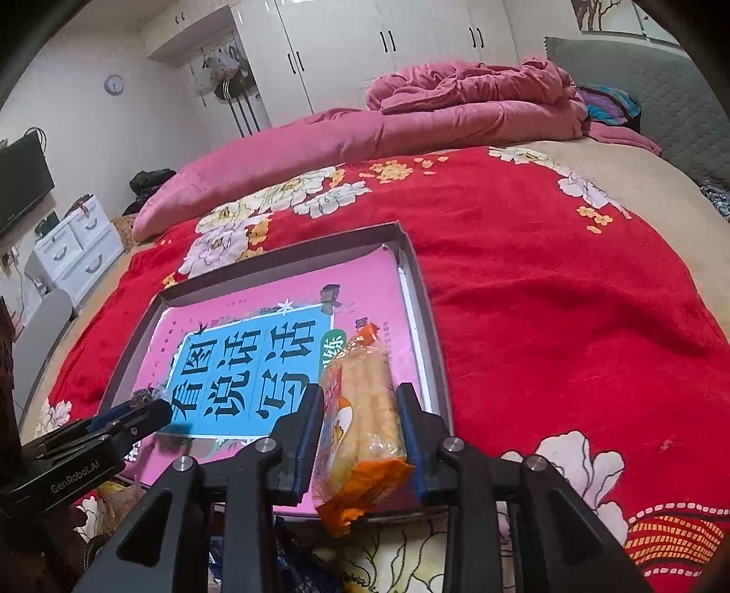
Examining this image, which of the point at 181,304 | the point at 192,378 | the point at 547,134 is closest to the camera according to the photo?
the point at 192,378

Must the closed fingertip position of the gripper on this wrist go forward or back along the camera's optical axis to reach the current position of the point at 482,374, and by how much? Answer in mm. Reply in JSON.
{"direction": "forward", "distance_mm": 26}

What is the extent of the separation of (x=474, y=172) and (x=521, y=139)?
42.4 cm

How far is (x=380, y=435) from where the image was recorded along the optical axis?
90 millimetres

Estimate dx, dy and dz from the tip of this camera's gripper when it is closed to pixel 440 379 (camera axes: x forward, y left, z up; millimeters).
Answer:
(2, -38, 7)

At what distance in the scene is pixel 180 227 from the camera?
0.52 metres

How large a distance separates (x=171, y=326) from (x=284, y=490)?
0.29 m

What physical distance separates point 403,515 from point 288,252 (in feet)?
0.79

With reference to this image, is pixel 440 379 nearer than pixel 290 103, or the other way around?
pixel 440 379

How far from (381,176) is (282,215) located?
161 millimetres

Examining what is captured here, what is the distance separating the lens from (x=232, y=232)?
0.37 m

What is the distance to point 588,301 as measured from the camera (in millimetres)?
154

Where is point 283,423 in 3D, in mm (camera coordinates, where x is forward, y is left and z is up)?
(91, 28, -37)

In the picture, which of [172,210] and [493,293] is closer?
[493,293]

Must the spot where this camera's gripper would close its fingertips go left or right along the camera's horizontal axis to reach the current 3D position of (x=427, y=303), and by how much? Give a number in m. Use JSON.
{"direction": "right", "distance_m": 0.038}

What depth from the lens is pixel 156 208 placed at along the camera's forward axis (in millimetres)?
590

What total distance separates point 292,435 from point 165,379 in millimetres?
216

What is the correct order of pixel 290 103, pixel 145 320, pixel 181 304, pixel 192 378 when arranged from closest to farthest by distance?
pixel 192 378 < pixel 145 320 < pixel 181 304 < pixel 290 103

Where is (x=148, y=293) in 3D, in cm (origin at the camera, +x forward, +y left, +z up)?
(35.5, 34.4, 4.3)

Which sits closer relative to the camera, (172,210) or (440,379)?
(440,379)

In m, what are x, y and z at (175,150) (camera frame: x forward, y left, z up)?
(1.935, 1.840, 1.669)

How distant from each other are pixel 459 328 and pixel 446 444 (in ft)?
0.38

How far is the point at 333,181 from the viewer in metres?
0.41

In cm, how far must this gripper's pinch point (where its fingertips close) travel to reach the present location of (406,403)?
3.1

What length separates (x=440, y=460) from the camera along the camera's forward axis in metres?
0.07

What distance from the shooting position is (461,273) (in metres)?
0.21

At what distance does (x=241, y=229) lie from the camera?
0.36m
